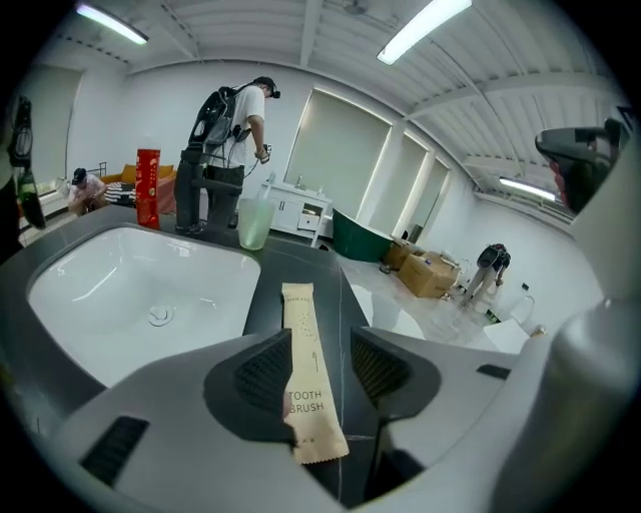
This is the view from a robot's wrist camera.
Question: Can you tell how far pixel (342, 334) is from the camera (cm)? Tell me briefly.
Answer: The range from the camera to pixel (342, 334) is 20.7 centimeters.

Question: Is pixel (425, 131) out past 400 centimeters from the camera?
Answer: No.

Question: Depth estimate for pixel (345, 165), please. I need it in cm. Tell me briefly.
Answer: The range from the camera to pixel (345, 165) is 250.1 centimeters.

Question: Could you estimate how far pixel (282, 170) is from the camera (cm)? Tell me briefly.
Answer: From the lens, pixel (282, 170) is about 228.5 centimeters away.

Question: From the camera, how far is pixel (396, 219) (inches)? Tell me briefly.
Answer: From the lens, pixel (396, 219) is about 124.6 inches away.

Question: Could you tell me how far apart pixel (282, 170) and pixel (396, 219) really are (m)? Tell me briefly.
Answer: The segment joining pixel (282, 170) and pixel (396, 219) has a length of 2.543 meters.

